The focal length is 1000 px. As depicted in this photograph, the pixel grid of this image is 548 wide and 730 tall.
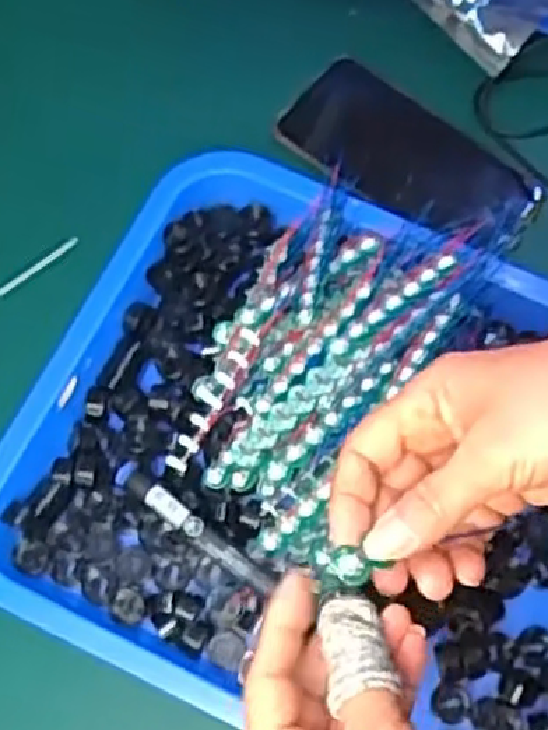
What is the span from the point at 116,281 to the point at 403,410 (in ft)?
0.912

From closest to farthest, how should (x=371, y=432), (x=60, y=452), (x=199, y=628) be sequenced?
(x=371, y=432), (x=199, y=628), (x=60, y=452)

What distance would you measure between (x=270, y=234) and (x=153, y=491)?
186 mm

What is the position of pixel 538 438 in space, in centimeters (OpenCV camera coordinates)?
(9.2, 2.5, 34.3)

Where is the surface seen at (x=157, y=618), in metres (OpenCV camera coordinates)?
(-0.063, 0.137, 0.535)

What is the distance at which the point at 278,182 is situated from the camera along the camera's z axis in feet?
2.034

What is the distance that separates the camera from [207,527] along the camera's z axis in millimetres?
531

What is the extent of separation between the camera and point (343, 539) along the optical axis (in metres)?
0.372

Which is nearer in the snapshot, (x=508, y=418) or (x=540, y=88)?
(x=508, y=418)

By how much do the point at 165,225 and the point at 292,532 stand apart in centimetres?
20.3

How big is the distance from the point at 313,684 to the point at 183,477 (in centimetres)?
21.7

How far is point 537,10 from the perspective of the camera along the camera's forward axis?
597 mm

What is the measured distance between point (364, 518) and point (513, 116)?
38.7cm

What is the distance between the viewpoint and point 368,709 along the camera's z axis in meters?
0.318

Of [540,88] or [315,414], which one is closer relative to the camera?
[315,414]

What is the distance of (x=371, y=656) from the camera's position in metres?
0.338

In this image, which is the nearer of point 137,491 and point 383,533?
point 383,533

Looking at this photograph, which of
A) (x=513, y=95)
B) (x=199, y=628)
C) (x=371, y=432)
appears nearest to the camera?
(x=371, y=432)

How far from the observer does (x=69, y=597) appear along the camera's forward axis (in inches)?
21.20

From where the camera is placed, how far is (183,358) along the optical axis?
0.593 m

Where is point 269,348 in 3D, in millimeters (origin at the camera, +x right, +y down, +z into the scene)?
(-3, -8, 561)

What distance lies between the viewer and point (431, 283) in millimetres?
559

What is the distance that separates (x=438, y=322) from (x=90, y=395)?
202 millimetres
